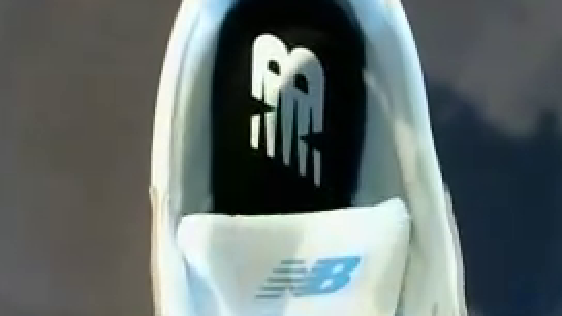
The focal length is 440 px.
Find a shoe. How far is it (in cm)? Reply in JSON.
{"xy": [306, 244], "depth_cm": 11.4}
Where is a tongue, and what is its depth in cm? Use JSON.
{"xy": [302, 288], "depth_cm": 11.7}
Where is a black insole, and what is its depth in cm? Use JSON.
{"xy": [288, 79], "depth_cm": 16.7}
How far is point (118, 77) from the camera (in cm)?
20.8
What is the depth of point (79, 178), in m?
0.215
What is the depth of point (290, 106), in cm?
16.9
